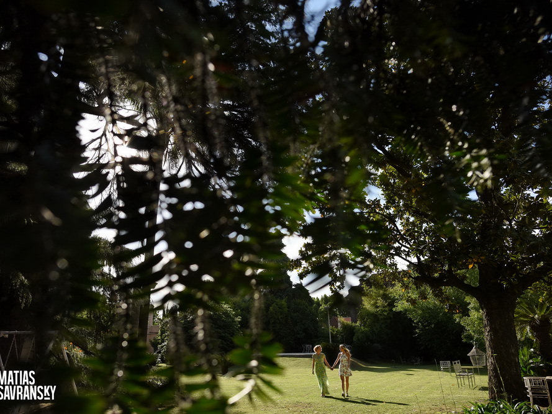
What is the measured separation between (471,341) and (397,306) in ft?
13.3

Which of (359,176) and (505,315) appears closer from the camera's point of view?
(359,176)

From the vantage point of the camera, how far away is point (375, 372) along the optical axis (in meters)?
18.2

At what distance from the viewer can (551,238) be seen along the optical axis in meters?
5.41

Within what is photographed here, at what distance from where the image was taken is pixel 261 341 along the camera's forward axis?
0.39 meters

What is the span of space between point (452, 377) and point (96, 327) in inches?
730

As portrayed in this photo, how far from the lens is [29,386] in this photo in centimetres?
33

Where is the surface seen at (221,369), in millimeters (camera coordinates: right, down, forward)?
(-63, 191, 439)

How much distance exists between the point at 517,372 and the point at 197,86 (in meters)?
8.79

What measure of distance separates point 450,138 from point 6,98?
903mm

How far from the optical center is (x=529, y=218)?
489 cm

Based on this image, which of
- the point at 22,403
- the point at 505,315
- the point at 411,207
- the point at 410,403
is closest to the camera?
the point at 22,403

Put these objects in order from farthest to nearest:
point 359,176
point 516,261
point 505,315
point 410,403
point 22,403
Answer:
point 410,403
point 505,315
point 516,261
point 359,176
point 22,403

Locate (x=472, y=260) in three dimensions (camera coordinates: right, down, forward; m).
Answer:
(2.91, 0.79, 5.60)

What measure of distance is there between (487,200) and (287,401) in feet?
26.1

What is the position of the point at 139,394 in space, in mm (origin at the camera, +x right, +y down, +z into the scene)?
(-140, 192, 381)

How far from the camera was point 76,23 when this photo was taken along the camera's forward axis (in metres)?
0.57

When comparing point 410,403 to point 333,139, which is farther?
point 410,403

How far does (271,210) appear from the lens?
0.55 meters

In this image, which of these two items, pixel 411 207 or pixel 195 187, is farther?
pixel 411 207

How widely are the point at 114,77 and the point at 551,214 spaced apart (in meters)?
6.02

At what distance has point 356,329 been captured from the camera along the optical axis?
954 inches

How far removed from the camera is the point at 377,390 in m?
11.9
